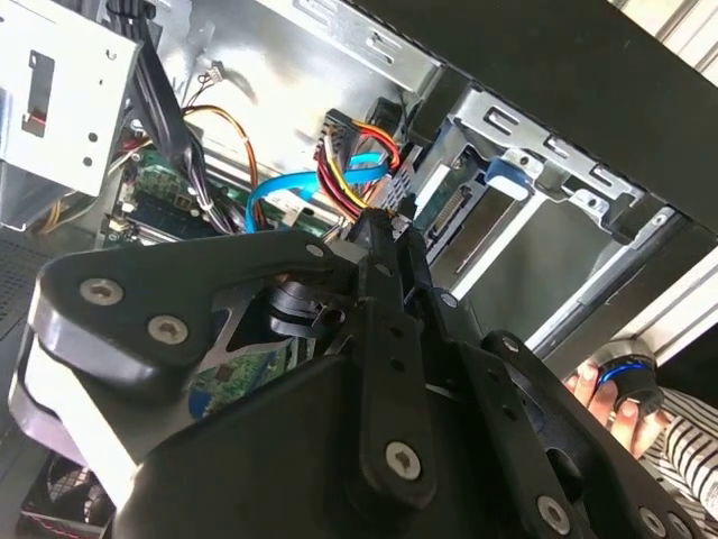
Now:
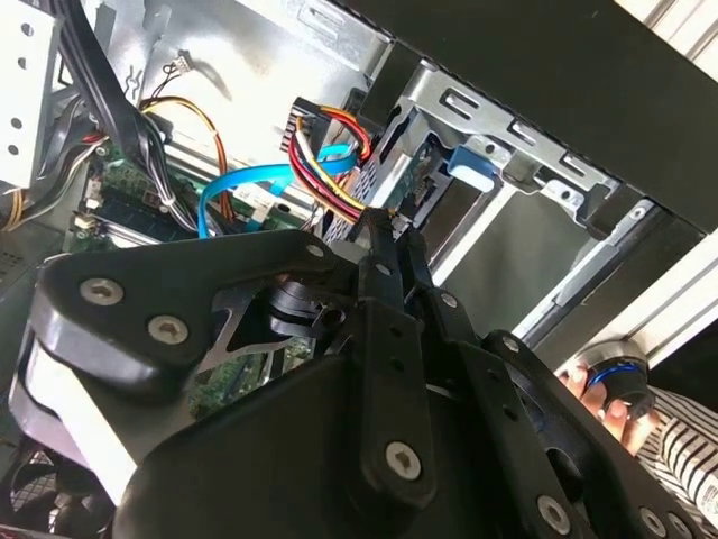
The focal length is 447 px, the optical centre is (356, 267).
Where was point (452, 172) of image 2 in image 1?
[489, 181]
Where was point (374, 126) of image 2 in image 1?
[422, 140]
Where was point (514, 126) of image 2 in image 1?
[549, 141]
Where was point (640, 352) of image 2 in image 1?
[648, 350]
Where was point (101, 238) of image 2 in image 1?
[132, 240]
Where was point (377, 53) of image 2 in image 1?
[428, 75]
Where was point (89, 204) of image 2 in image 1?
[124, 208]
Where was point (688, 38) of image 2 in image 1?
[698, 50]
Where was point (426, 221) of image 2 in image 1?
[462, 226]
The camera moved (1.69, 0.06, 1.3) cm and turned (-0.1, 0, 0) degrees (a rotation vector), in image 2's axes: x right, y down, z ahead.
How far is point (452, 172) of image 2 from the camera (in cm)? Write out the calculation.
Match in image 1: (489, 181)
Lens distortion: small
Without the rotation = (489, 181) rotated by (0.1, 0, 0) degrees = (489, 180)
Disparity in x = 489 − 452 = 37 px
Pixels from centre = 489 − 356 = 133 px
Depth = (focal length × move right − pixels from centre × move ahead) / disparity = (447 × 1.69 − 133 × 1.3) / 37 = (755.43 − 172.9) / 37 = 582.53 / 37 = 15.7 cm
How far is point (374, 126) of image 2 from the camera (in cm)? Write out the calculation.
Match in image 1: (422, 140)
Lens distortion: small
Without the rotation = (422, 140) rotated by (0.1, 0, 0) degrees = (422, 139)
Disparity in x = 422 − 374 = 48 px
Pixels from centre = 422 − 356 = 66 px
Depth = (focal length × move right − pixels from centre × move ahead) / disparity = (447 × 1.69 − 66 × 1.3) / 48 = (755.43 − 85.8) / 48 = 669.63 / 48 = 14.0 cm
